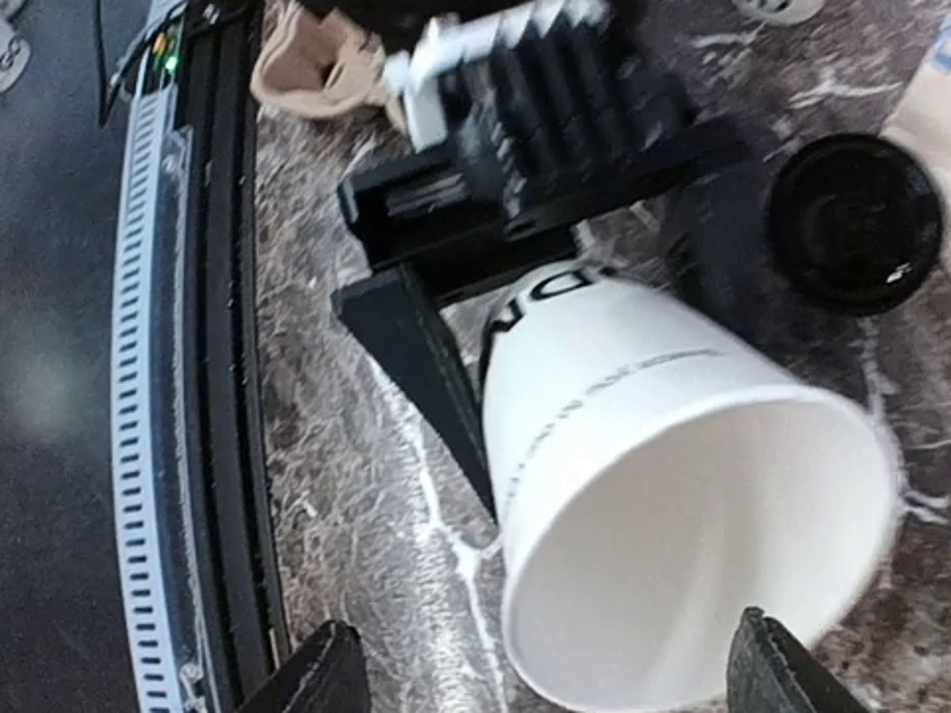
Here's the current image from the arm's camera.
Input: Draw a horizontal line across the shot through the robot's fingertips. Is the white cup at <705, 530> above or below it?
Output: Above.
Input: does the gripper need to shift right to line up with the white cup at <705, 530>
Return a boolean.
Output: True
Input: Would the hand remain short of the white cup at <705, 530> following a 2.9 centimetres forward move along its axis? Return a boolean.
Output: True
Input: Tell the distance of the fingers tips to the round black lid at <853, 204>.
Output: 29.3 centimetres.
